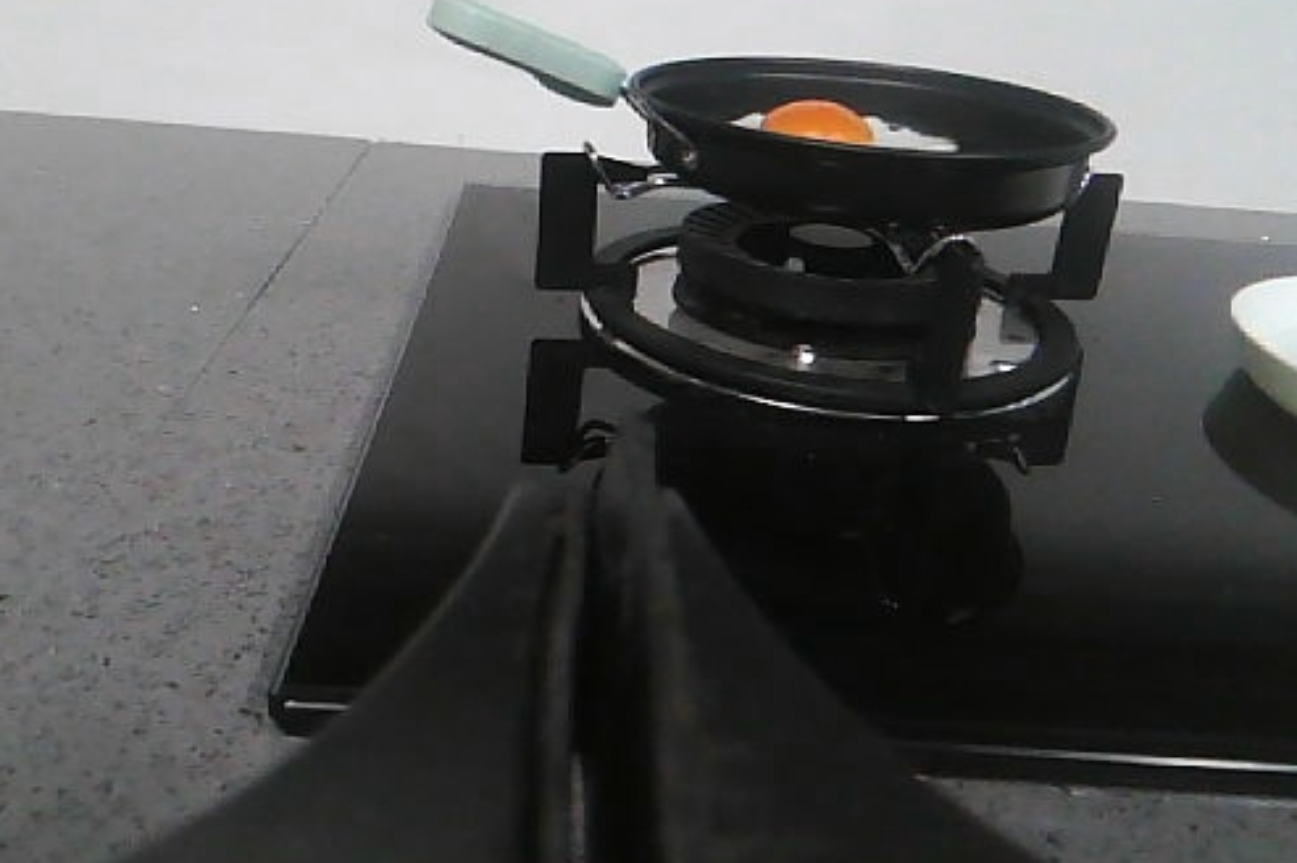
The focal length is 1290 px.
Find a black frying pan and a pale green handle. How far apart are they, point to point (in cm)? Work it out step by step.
Black frying pan: at (890, 185), depth ≈ 38.0 cm
Pale green handle: at (522, 38), depth ≈ 37.9 cm
Gap in the image plane ≈ 11.7 cm
Depth gap = 38.0 - 37.9 = 0.1 cm
Total distance = √(gap in the image plane² + depth gap²) = √(11.7² + 0.1²) = 11.7 cm
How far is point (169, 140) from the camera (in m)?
0.691
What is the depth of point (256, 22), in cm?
71.1
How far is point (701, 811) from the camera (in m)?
0.069
